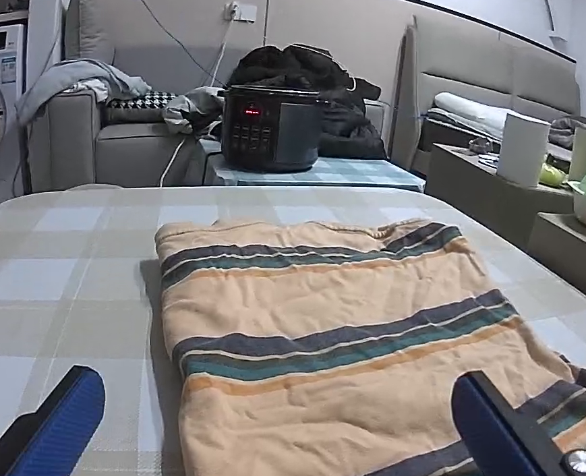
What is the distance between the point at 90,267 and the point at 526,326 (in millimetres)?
390

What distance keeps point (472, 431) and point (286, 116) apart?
3.783 feet

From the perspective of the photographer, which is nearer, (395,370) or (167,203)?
(395,370)

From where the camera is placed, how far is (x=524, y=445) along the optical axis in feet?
0.227

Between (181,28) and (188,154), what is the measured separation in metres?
1.101

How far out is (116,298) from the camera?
1.050 feet

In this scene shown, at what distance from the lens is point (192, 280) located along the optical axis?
0.987 ft

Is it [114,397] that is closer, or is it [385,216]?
[114,397]

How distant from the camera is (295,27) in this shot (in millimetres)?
2556

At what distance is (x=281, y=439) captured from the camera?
0.585 ft

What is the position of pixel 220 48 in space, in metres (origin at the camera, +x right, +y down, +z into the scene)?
(-0.451, -1.211, 2.426)

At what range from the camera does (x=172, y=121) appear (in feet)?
5.806

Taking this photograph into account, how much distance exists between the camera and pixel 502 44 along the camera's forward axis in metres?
2.960

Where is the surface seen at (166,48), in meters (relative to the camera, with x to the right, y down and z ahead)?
(-0.774, -1.183, 2.294)

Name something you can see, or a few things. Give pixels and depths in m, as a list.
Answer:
- striped garment (340, 387): 0.223 m
- grey sofa (125, 130): 1.827 m
- checked tablecloth (32, 311): 0.286 m

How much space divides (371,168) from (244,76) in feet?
3.792

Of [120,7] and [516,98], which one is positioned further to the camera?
[516,98]

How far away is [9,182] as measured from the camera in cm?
177.5
